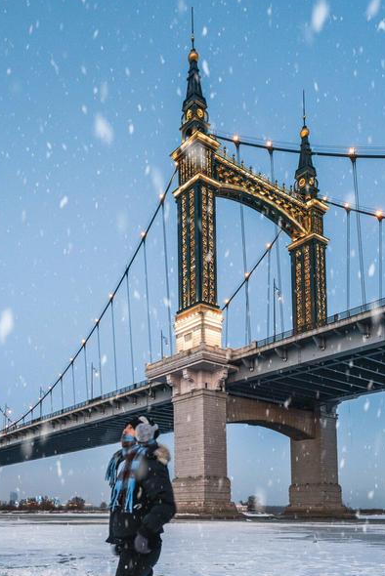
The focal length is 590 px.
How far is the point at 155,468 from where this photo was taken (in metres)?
3.46

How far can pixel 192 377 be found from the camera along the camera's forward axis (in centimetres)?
3500

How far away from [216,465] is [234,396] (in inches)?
246

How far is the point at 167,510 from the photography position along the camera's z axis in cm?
337

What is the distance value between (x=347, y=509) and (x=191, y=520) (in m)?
20.0

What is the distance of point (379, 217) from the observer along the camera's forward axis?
45371 mm

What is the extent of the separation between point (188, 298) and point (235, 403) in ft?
24.6

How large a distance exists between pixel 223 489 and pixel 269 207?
22907 mm

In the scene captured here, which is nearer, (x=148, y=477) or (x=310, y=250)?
(x=148, y=477)

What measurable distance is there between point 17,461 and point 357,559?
2825 inches

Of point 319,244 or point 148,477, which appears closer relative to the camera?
point 148,477

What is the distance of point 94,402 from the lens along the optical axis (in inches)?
1813

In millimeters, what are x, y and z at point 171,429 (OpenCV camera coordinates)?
(-2000, 13413, 54898)

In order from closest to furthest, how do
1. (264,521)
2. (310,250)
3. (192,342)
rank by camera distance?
1. (264,521)
2. (192,342)
3. (310,250)

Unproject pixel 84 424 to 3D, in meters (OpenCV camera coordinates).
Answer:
(-9.03, 11.47, 48.02)

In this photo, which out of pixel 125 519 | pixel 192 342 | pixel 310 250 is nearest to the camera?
pixel 125 519

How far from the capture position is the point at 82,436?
55.6 m

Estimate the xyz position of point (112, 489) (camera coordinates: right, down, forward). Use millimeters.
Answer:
(-496, 1271, 3565)

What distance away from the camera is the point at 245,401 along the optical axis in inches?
1535

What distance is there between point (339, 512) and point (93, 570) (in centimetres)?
3644

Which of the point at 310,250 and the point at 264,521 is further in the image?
the point at 310,250

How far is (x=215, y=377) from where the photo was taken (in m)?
35.1

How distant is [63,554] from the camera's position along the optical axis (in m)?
9.74
